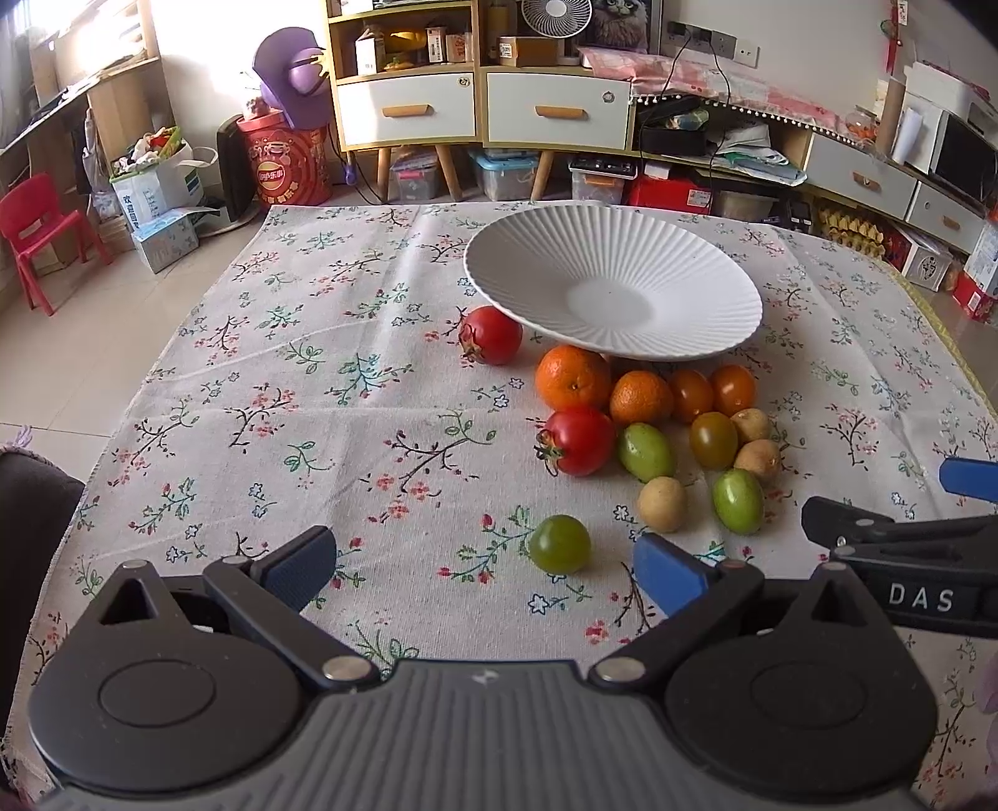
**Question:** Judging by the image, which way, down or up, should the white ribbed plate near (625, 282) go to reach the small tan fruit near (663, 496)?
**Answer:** down

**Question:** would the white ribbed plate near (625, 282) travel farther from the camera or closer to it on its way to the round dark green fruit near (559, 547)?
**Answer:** closer

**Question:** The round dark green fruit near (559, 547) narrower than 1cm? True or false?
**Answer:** false

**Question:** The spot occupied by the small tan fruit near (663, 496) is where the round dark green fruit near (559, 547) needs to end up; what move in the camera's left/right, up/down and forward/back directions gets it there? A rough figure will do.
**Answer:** right by 5cm, up by 2cm and forward by 1cm

